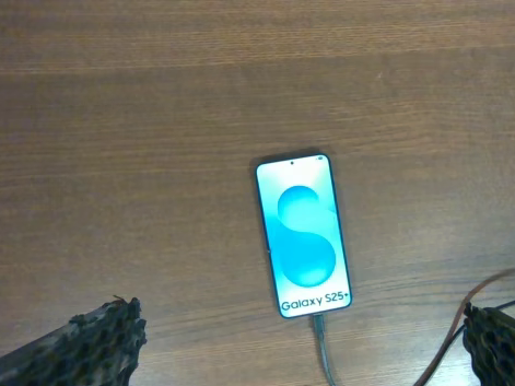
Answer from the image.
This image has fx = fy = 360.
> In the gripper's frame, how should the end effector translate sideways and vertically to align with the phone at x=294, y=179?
left: 16 millimeters, down: 67 millimeters
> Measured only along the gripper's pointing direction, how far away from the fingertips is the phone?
254 millimeters
